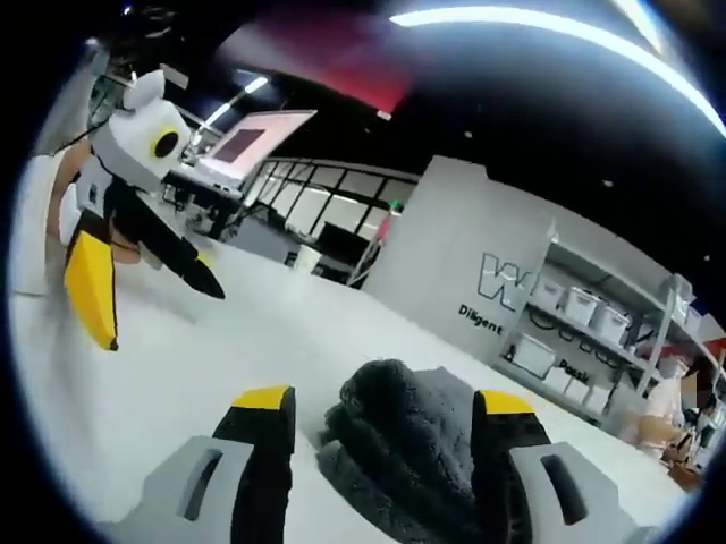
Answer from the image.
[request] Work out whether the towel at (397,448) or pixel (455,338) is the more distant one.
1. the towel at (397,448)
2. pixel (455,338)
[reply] 2.
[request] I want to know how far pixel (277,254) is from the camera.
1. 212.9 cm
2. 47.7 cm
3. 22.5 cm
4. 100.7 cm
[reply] 1.
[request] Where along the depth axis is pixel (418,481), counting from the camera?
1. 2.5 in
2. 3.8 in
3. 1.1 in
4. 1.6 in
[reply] 2.
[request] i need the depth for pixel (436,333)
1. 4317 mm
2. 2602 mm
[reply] 2.
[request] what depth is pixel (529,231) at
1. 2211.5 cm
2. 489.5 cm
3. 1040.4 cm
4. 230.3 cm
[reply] 4.
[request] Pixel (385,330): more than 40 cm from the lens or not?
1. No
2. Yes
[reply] 2.
